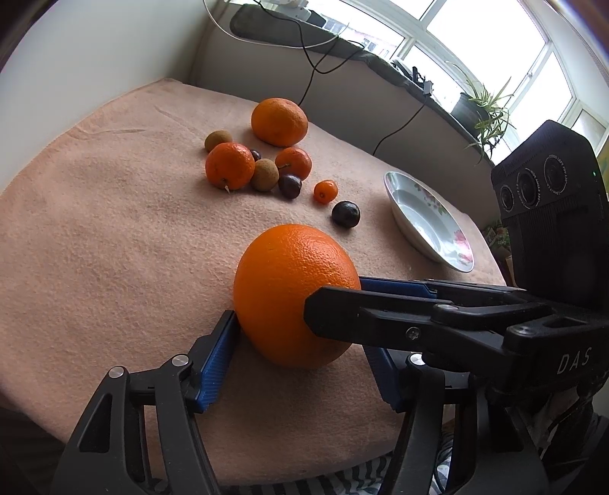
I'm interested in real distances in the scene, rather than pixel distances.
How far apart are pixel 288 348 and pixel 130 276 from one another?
94 mm

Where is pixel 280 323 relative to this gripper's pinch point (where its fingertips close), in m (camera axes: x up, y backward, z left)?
(0.008, 0.042, 0.007)

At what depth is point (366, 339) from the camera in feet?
0.231

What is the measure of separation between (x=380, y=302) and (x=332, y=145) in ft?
1.094

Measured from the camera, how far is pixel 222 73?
384mm

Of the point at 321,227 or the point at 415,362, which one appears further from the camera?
the point at 321,227

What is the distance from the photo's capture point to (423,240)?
0.718 ft

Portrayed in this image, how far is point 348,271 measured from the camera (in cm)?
10.2

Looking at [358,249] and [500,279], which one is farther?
[500,279]

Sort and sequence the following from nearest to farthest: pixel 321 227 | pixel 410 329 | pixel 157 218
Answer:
pixel 410 329
pixel 157 218
pixel 321 227

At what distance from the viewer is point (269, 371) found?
0.113 meters

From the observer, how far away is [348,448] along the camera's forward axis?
10.2cm

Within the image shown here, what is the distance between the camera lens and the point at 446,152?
53.6 centimetres

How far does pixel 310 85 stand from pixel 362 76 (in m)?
0.119

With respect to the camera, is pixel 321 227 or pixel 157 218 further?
pixel 321 227

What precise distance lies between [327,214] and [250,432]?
19.0cm

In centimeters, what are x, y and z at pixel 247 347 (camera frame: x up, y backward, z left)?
(-5.0, -11.6, 2.8)

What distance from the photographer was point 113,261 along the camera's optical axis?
0.104 m

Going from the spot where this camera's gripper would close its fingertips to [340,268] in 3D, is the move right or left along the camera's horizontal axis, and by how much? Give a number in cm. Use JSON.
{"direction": "right", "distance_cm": 1.8}

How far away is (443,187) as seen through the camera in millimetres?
632

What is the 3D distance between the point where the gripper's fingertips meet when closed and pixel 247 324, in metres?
0.041

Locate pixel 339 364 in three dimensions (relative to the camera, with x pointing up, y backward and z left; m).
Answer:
(-0.068, -0.130, -0.024)

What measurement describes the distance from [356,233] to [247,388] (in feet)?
0.555

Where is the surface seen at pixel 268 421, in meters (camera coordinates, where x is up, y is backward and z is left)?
(-0.085, -0.096, 0.016)

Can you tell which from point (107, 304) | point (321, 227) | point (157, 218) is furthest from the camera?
point (321, 227)

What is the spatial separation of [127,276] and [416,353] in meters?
0.144

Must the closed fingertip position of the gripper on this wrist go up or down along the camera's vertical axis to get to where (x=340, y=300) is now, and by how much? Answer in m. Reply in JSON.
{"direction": "up", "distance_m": 0.019}
